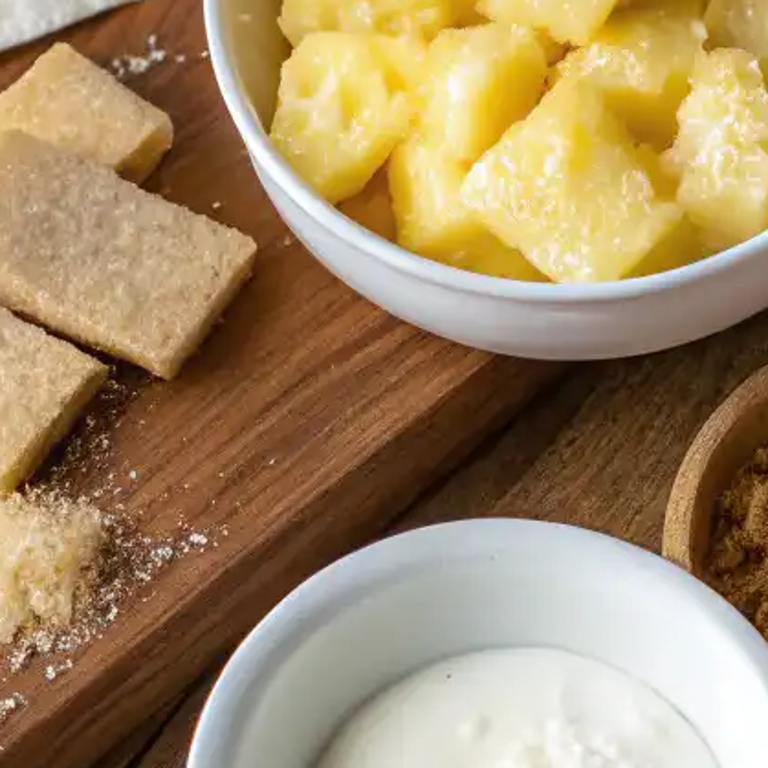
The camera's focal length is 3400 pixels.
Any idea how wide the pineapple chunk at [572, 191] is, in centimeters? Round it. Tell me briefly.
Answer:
Best guess: 3 cm.
